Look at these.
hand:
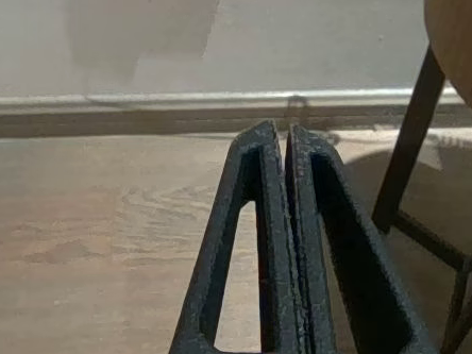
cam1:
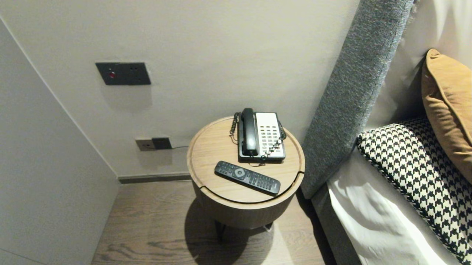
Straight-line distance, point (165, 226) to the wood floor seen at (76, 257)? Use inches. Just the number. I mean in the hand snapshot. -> 5.2
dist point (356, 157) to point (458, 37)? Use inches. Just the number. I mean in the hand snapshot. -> 21.6
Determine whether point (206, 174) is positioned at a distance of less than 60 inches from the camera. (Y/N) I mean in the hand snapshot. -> Y
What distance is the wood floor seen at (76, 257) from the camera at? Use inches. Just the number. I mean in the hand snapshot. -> 38.2
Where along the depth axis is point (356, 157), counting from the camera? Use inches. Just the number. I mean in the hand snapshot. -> 42.5
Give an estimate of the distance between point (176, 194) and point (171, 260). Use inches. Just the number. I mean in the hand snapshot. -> 4.6
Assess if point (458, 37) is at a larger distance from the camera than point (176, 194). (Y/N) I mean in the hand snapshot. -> N
